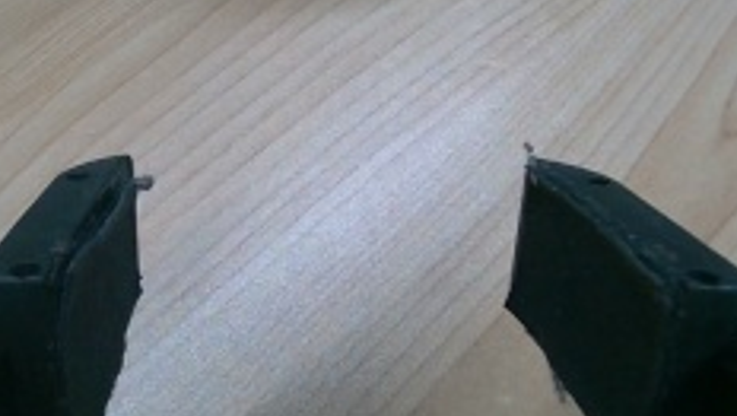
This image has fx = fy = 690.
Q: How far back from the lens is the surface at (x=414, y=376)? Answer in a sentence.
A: The surface at (x=414, y=376) appears at a camera distance of 136 mm.
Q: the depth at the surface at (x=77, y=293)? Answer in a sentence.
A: The surface at (x=77, y=293) sits 73 mm from the camera.
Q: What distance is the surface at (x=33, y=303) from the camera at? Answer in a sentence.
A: The range from the camera to the surface at (x=33, y=303) is 66 mm.
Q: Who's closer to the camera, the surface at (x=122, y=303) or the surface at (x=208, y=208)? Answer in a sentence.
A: In the depth comparison of the surface at (x=122, y=303) and the surface at (x=208, y=208), the closer one is the surface at (x=122, y=303).
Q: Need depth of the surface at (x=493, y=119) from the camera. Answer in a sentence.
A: The scene depth at the surface at (x=493, y=119) is 170 mm.
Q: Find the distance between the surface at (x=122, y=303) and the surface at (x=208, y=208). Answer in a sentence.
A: The surface at (x=208, y=208) lies at a distance from the surface at (x=122, y=303) of about 65 mm.
